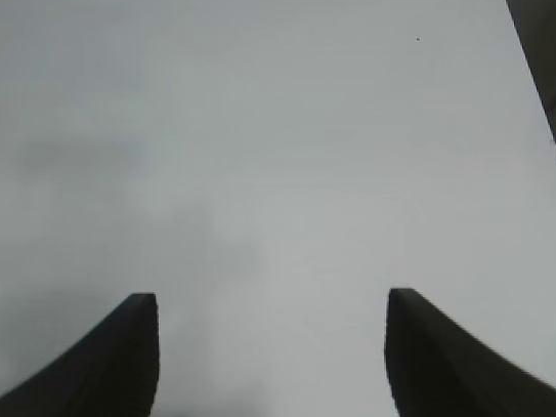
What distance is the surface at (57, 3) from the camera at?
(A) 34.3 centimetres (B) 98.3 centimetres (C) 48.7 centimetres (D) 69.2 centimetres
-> C
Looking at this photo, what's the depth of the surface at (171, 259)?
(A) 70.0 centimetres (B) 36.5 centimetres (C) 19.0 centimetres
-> B
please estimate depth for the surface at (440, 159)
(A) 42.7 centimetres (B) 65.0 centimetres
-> A
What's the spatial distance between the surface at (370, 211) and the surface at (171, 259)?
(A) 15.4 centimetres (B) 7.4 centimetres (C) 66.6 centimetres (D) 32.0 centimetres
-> A
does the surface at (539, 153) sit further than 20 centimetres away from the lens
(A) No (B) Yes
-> B
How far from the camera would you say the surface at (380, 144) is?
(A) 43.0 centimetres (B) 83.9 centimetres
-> A
